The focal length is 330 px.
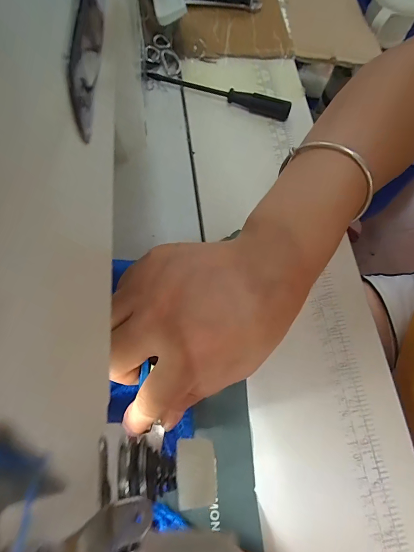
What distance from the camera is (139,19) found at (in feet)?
1.06

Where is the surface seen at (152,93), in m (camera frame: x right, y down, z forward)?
(-0.054, -0.181, 0.327)

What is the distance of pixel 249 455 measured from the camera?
8.62 inches

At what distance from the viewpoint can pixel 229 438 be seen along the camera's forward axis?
219 millimetres

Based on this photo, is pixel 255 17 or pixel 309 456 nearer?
pixel 309 456

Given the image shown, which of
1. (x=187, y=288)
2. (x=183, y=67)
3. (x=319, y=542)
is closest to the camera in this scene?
(x=187, y=288)

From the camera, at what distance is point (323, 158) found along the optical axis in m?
0.20

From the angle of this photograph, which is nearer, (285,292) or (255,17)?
(285,292)

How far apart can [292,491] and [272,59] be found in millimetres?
391

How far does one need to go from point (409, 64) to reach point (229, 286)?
22.7 cm

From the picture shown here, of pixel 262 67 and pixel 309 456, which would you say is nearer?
pixel 309 456

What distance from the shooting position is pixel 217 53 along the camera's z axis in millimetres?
338

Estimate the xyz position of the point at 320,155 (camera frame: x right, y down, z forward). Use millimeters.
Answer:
(71, -76, 206)

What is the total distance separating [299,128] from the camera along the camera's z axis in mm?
320

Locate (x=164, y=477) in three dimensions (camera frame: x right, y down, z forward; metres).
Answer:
(-0.014, 0.065, 0.106)

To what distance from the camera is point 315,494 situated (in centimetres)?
21.3

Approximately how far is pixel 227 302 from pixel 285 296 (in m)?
0.03

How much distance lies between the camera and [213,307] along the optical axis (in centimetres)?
15.3

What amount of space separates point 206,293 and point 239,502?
0.477 feet

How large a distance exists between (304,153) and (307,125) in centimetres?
12.6

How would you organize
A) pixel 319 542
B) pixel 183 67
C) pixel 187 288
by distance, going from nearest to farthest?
pixel 187 288
pixel 319 542
pixel 183 67

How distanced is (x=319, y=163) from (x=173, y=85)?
19.6 centimetres

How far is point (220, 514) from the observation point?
0.666 feet
